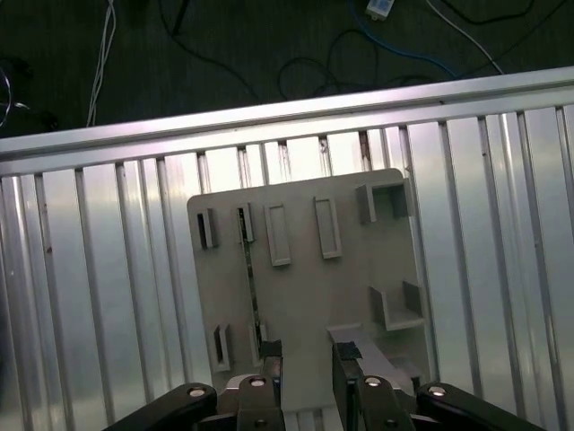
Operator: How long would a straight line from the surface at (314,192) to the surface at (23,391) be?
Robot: 0.340 meters
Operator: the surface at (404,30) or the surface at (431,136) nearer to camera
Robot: the surface at (431,136)
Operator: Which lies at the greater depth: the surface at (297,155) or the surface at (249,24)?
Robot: the surface at (249,24)
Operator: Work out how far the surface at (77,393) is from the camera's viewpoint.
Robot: 0.341 meters
